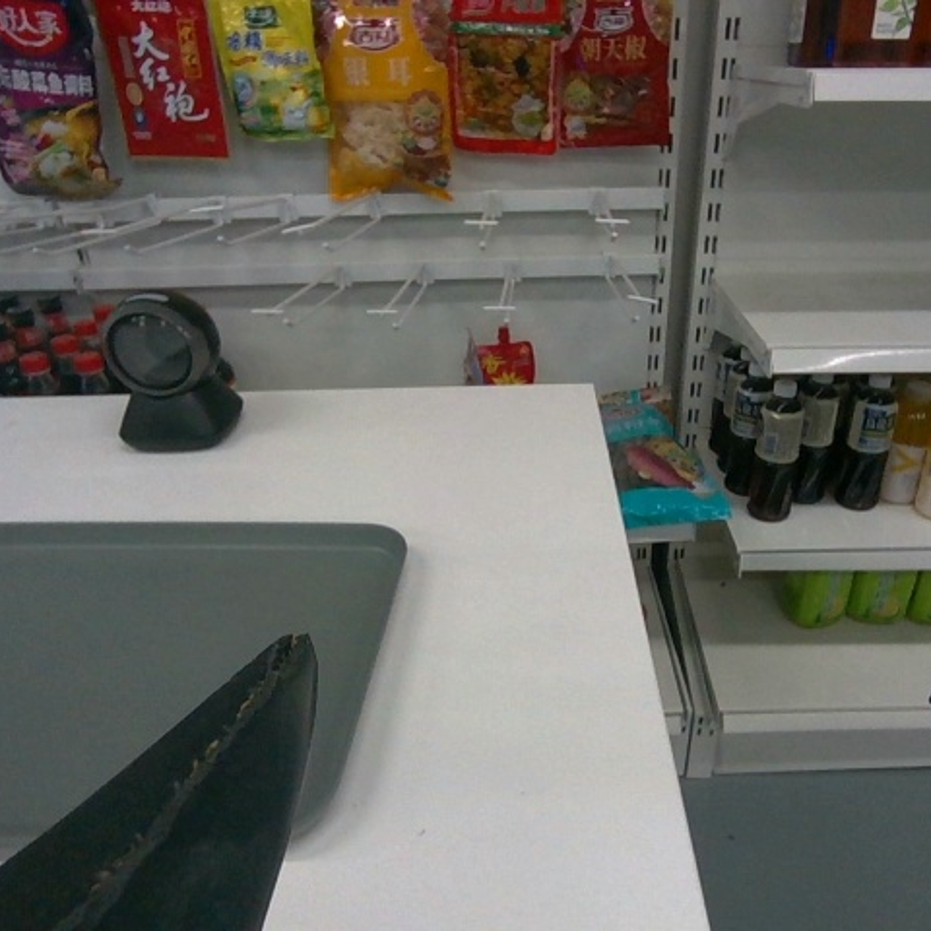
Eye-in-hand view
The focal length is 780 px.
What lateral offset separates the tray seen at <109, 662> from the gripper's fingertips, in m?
0.267 m to the left
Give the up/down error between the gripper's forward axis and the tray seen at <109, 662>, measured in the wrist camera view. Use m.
0.246 m down
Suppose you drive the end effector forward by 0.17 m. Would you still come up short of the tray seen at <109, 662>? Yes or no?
yes
